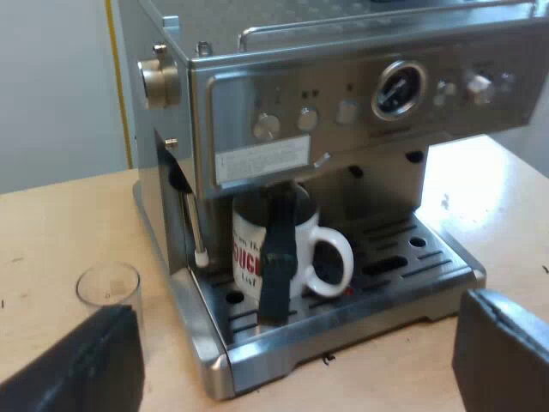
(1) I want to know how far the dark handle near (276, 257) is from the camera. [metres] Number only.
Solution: 0.35
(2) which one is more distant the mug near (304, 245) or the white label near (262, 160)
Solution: mug
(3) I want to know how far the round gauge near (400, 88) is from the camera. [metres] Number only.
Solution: 0.38
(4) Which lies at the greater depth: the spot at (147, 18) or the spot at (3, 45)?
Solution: spot at (3, 45)
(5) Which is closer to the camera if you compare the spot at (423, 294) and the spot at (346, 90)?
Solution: spot at (346, 90)
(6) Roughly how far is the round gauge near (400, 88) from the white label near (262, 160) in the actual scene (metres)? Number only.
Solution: 0.11
